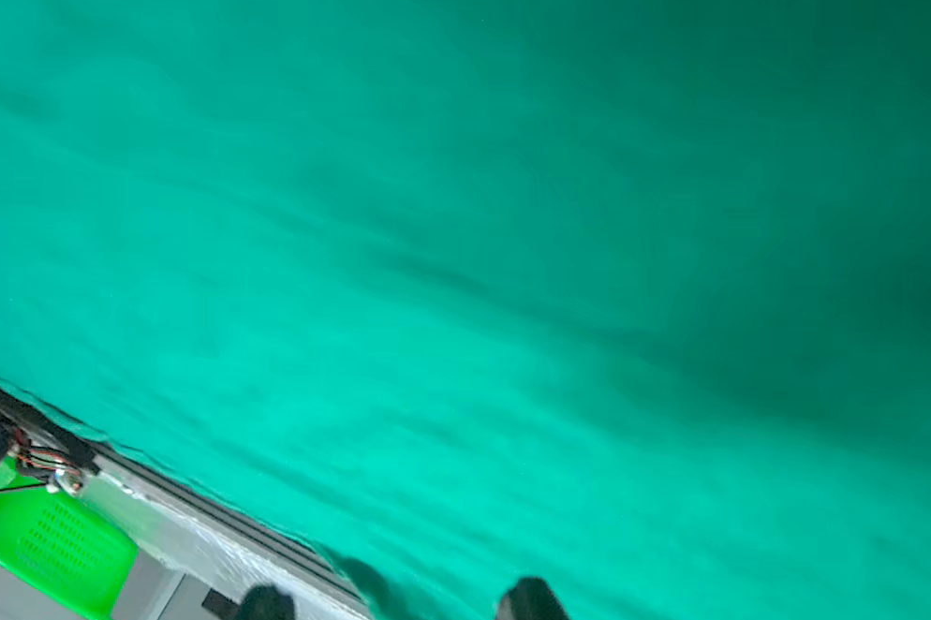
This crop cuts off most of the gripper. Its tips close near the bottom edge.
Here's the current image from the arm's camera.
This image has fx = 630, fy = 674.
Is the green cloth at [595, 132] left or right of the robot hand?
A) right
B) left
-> A
